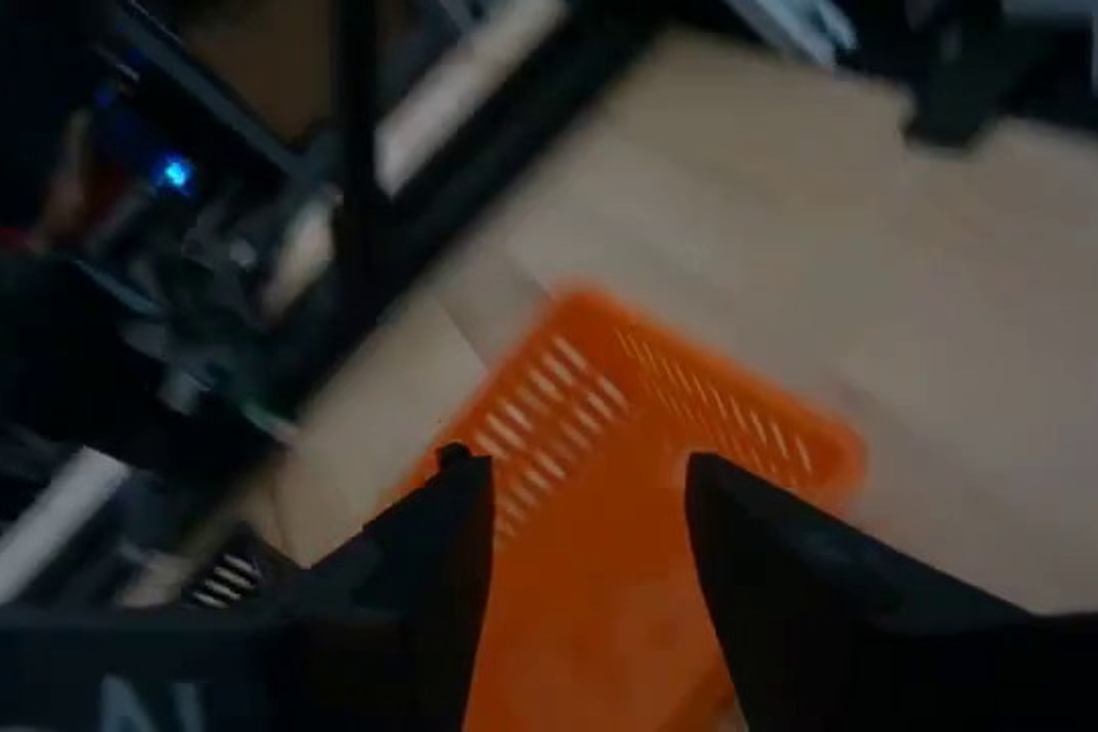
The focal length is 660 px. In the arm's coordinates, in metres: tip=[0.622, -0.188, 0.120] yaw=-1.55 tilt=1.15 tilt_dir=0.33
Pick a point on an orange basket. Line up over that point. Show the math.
Orange basket: at (651, 436)
Where the gripper would land: (816, 658)
Error right in the picture ≈ -0.036 m
Error up in the picture ≈ 0.083 m
Picture right, in the arm's axes = (cos(yaw), sin(yaw)) = (cos(-1.55), sin(-1.55)) = (0.021, -1.000)
Picture up, in the arm's axes = (-sin(yaw), cos(yaw)) = (1.000, 0.021)
Move = error right × picture right + error up × picture up = -0.036 × (0.021, -1.000) + 0.083 × (1.000, 0.021) = (0.082, 0.038) m
New position = tip + move = (0.622, -0.188) + (0.082, 0.038) = (0.704, -0.150) m
Distance to move = √(0.082² + 0.038²) = 0.090 m
Lined up before moving (within 0.02 m)? 0.090 ≥ 0.02, so no
